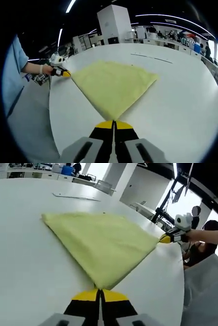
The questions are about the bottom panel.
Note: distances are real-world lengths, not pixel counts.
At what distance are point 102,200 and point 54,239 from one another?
21.36 inches

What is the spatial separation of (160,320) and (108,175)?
4.849m

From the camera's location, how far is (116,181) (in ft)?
12.134

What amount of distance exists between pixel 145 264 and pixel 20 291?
252 mm

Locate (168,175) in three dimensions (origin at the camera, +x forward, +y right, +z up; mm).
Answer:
(3393, 2810, 3113)

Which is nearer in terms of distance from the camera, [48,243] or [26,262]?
[26,262]

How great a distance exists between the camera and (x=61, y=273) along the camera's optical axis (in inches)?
5.06

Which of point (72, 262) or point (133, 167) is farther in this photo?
point (133, 167)

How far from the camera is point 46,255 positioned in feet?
0.449

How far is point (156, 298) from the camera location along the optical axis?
0.165 metres

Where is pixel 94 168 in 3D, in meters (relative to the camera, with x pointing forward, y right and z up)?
(4.599, -0.669, 4.232)

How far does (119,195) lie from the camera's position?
13.973 feet

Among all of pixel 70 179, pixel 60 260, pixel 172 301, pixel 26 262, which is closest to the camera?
pixel 26 262

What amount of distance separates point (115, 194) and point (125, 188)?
3.341 feet

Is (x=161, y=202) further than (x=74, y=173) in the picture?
Yes

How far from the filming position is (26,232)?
0.148 m

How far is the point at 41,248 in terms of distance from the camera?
14.2 centimetres

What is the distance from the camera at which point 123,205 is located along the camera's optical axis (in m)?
0.814

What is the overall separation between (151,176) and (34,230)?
5.360 m

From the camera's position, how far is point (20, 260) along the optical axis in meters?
0.105

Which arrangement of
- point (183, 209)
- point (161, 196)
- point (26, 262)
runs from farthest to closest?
1. point (161, 196)
2. point (183, 209)
3. point (26, 262)

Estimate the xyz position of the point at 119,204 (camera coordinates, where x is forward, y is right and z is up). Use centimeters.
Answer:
(77.8, 8.4, 31.2)

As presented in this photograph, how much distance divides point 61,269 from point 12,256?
0.080m
